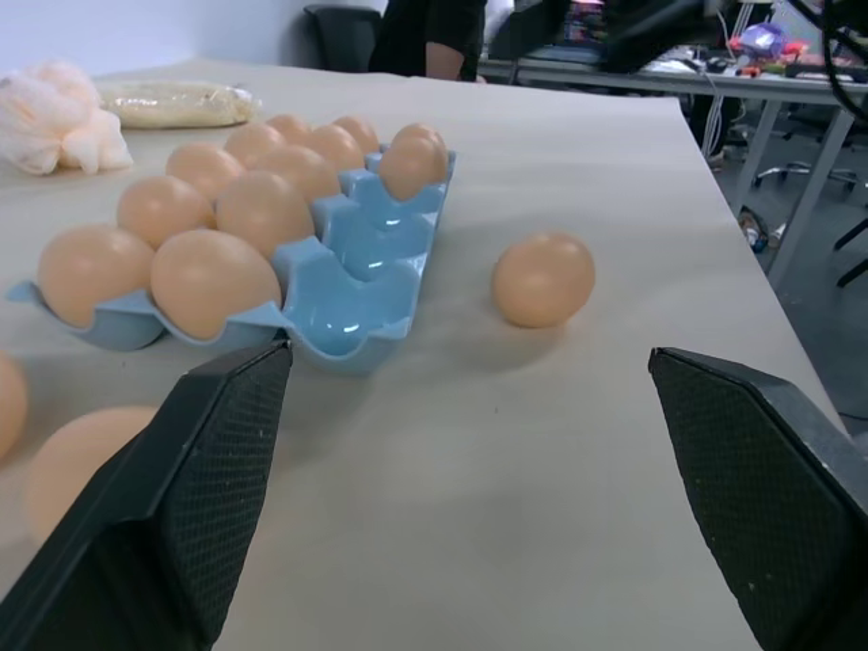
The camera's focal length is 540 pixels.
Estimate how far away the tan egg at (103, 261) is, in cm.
18.0
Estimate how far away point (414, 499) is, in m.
0.151
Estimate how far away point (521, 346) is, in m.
0.221
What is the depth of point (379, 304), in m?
0.203
